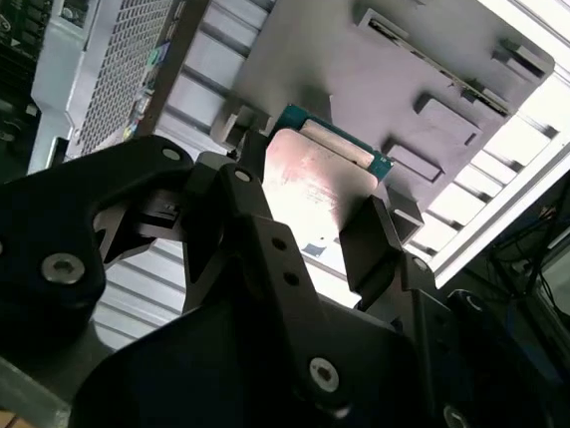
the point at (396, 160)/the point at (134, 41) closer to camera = the point at (134, 41)
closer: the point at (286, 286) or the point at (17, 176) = the point at (286, 286)
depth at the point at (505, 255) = 132.0 cm
